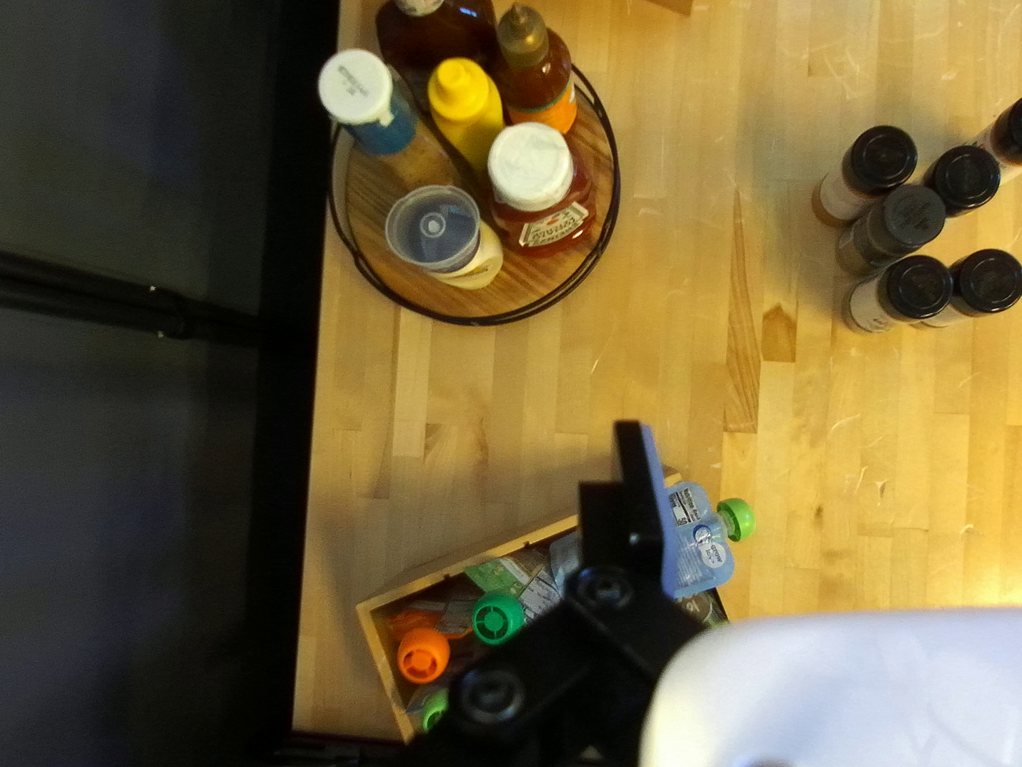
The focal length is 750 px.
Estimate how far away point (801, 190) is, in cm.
63.0
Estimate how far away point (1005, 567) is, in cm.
60.6
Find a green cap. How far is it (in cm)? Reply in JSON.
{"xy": [498, 612], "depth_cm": 47.8}
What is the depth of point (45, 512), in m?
0.569
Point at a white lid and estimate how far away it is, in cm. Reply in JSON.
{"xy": [532, 156], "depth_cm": 47.0}
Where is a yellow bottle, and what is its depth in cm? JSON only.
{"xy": [464, 98], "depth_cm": 48.2}
